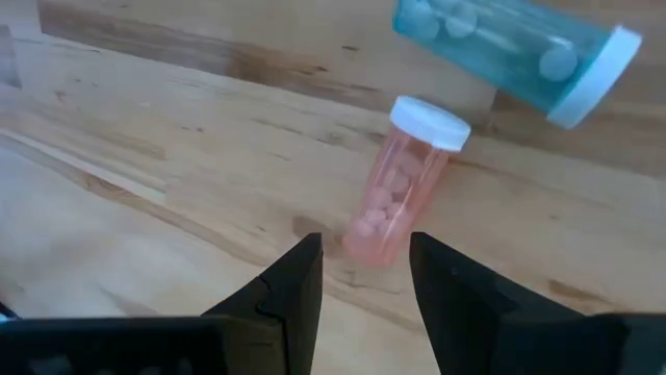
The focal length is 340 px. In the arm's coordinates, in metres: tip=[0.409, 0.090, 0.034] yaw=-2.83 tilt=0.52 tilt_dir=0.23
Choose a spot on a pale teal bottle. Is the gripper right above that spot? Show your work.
Pale teal bottle: pixel (552, 57)
Where the gripper would land: (408, 208)
Error right in the picture ≈ 0.041 m
Error up in the picture ≈ 0.057 m
Picture right, in the arm's axes = (cos(yaw), sin(yaw)) = (cos(-2.83), sin(-2.83)) = (-0.952, -0.307)
Picture up, in the arm's axes = (-sin(yaw), cos(yaw)) = (0.307, -0.952)
Move = error right * picture right + error up * picture up = 0.041 * (-0.952, -0.307) + 0.057 * (0.307, -0.952) = (-0.022, -0.067) m
Goal = tip + move = (0.409, 0.090) + (-0.022, -0.067) = (0.387, 0.023) m
Distance to move = sqrt((-0.022)^2 + (-0.067)^2) = 0.071 m
Lined up (within 0.02 m)? 0.071 >= 0.02, so no
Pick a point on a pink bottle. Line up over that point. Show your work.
Pink bottle: pixel (429, 134)
Where the gripper would land: (408, 208)
Error right in the picture ≈ 0.012 m
Error up in the picture ≈ 0.034 m
Picture right, in the arm's axes = (cos(yaw), sin(yaw)) = (cos(-2.83), sin(-2.83)) = (-0.952, -0.307)
Picture up, in the arm's axes = (-sin(yaw), cos(yaw)) = (0.307, -0.952)
Move = error right * picture right + error up * picture up = 0.012 * (-0.952, -0.307) + 0.034 * (0.307, -0.952) = (-0.001, -0.036) m
Goal = tip + move = (0.409, 0.090) + (-0.001, -0.036) = (0.408, 0.054) m
Distance to move = sqrt((-0.001)^2 + (-0.036)^2) = 0.036 m
Lined up to begin with (within 0.02 m)? 0.036 >= 0.02, so no
